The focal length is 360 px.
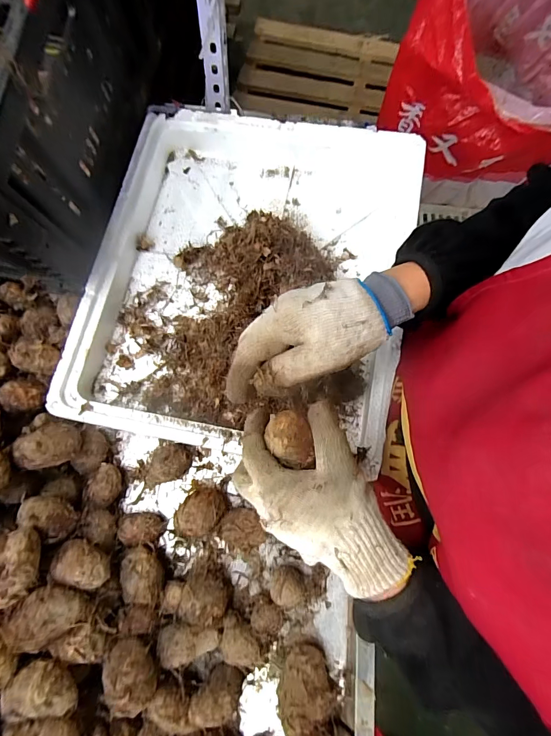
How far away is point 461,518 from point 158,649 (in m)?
0.34

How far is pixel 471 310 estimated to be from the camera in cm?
25.1

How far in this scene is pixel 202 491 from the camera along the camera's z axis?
39.8cm

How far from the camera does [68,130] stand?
1.315 ft

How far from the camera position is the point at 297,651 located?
0.37 meters

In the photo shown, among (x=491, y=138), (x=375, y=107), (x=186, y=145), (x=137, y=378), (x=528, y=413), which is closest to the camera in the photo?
(x=528, y=413)

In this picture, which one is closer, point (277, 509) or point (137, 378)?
point (277, 509)

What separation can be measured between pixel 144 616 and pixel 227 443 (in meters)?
0.20

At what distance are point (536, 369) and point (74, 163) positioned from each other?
0.50 meters

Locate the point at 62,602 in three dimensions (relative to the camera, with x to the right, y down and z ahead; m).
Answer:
(-0.198, 0.217, 0.337)

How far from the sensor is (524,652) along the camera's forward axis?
17.9cm

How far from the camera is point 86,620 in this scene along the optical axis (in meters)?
0.34

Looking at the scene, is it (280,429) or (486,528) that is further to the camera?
(280,429)

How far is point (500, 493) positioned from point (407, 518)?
0.534 ft

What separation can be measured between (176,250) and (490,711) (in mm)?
537

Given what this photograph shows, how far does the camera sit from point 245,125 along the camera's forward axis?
49.6cm

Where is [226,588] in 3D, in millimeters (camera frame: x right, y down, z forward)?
(-52, 235, 386)

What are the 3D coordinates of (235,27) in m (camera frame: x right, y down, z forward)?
(-0.157, -1.321, 1.411)

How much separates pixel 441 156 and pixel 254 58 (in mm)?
1139

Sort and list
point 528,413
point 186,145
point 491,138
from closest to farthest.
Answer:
point 528,413 → point 186,145 → point 491,138

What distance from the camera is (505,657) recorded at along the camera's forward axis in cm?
19.0

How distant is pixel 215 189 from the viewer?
51.8cm

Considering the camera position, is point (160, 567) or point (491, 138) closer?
point (160, 567)
